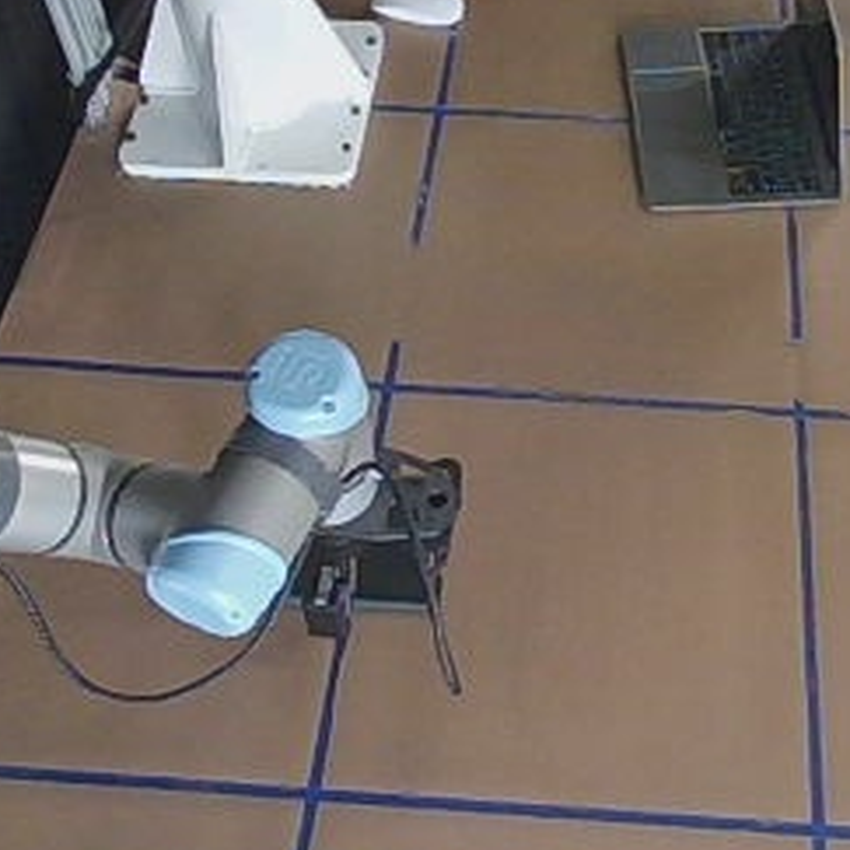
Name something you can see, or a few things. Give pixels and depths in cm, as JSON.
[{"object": "grey laptop", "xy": [725, 117], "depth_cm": 146.6}, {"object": "white computer mouse", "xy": [404, 1], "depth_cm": 156.4}]
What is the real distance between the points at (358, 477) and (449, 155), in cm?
63.9
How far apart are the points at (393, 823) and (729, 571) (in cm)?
35.8
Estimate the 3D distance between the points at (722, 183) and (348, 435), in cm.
69.5
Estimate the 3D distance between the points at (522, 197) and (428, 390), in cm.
27.4
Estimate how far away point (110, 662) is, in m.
1.090
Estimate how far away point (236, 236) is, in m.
1.365
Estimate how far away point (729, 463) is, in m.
1.201
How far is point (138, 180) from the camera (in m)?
1.411
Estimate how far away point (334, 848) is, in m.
1.001
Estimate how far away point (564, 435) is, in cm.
122.3
